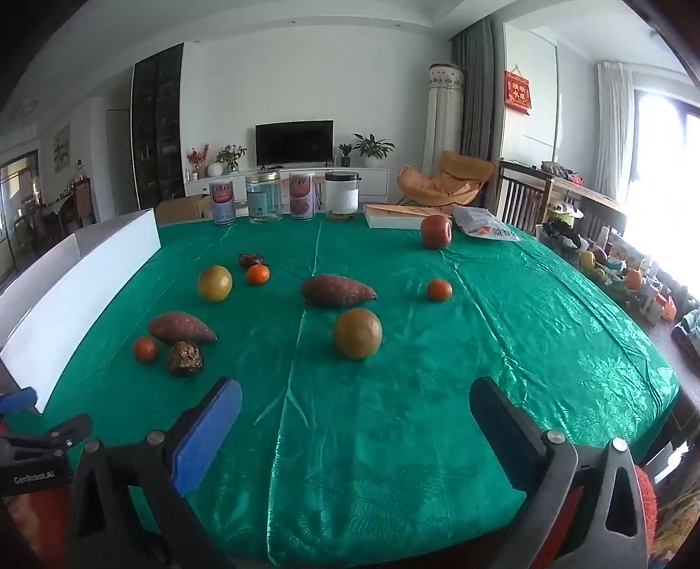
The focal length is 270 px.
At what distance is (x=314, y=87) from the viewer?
7.232 ft

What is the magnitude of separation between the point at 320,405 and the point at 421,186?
223.9 cm

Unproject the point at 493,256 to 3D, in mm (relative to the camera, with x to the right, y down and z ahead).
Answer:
(291, -95, 505)

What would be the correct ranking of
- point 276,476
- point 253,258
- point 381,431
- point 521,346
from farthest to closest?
1. point 253,258
2. point 521,346
3. point 381,431
4. point 276,476

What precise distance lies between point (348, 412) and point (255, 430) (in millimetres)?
79

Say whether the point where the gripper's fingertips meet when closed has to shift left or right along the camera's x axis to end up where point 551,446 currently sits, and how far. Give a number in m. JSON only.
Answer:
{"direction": "right", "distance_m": 0.058}

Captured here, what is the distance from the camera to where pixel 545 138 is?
1.843 meters

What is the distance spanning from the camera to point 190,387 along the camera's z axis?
0.715 feet

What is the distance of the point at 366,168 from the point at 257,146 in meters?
1.246

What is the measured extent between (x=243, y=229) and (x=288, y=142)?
2.540 m

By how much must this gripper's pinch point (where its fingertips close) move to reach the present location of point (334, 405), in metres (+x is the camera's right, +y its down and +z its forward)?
(-0.018, 0.052, 0.089)

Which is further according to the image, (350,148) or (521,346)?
(350,148)

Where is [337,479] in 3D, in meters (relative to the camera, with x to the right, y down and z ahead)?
(-0.012, 0.126, 0.162)

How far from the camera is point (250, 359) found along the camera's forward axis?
25.6cm

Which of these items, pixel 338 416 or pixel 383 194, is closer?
pixel 338 416

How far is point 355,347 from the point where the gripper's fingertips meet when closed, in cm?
12.0

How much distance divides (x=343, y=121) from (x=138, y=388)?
304.6cm

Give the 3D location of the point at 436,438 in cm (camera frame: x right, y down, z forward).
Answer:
(6.6, 11.0, 19.0)

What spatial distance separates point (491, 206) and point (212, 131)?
10.183ft

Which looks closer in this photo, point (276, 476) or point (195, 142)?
point (276, 476)

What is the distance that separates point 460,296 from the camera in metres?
0.370

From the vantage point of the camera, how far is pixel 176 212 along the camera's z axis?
2.349 metres

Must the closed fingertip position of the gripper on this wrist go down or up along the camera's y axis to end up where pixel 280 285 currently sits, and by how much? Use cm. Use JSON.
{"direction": "up", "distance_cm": 6.0}

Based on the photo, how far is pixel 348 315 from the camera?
0.832 ft

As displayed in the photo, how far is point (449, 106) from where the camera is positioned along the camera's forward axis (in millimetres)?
2098

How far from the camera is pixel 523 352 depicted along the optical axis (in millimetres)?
273

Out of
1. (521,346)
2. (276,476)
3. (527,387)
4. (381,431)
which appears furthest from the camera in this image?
(521,346)
